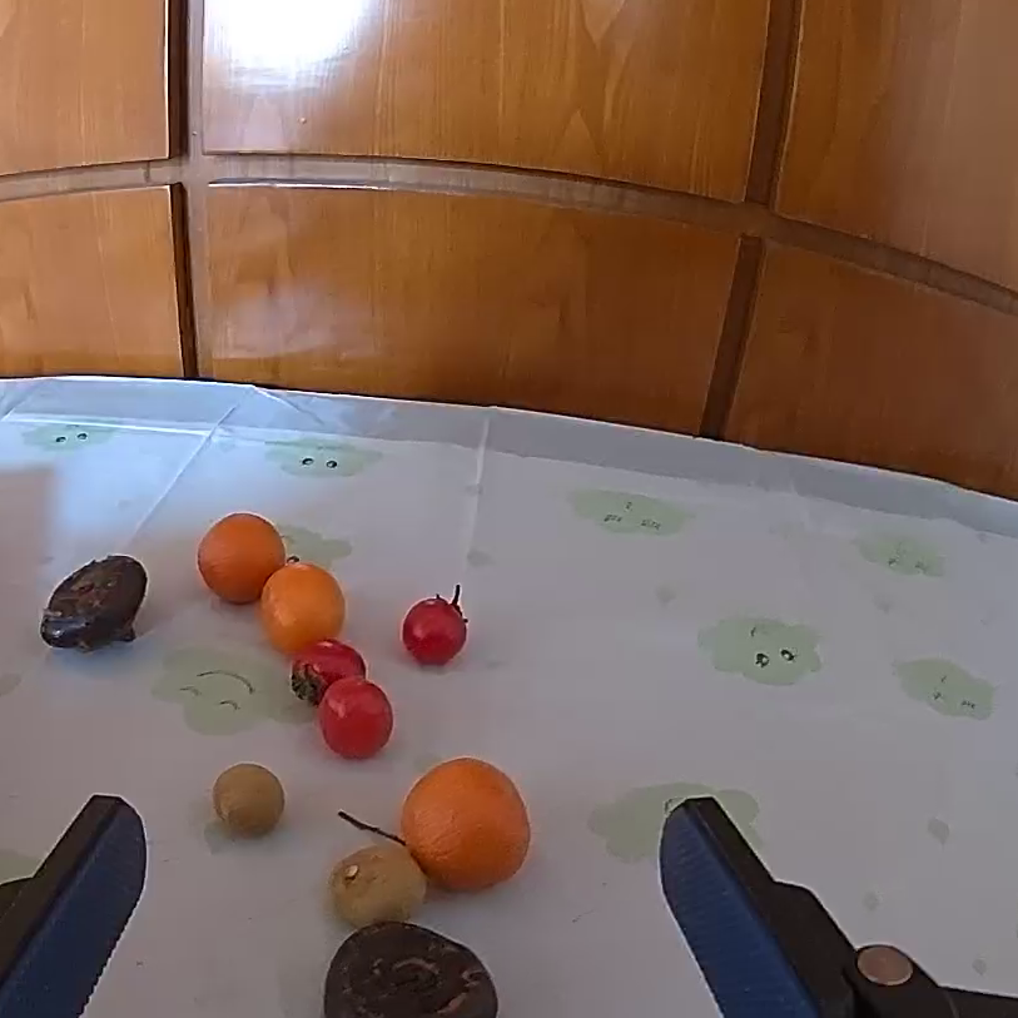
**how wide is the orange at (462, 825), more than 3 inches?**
No.

